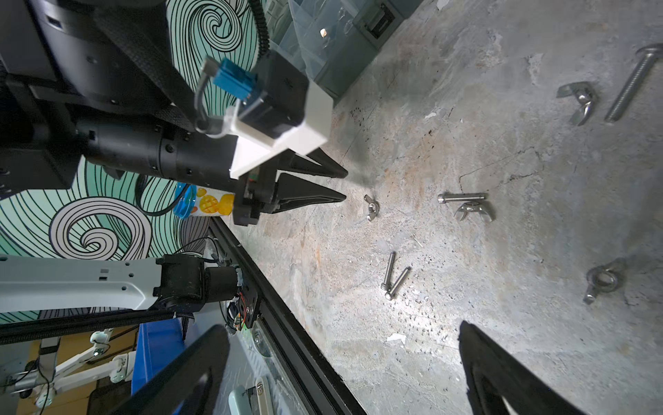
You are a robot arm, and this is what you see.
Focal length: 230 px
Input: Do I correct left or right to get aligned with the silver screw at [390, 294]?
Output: right
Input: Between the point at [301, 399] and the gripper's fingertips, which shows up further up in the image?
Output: the gripper's fingertips
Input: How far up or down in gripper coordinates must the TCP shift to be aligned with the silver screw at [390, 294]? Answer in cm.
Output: down: 8.6 cm
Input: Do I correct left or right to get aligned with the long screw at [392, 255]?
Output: right
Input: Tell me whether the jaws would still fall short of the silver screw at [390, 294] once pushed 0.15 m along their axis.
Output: no
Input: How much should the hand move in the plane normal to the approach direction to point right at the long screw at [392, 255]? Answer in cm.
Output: right: 5.5 cm, then down: 5.9 cm
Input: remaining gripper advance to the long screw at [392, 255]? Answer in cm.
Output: 12.7 cm
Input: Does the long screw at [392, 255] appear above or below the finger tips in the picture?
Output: above
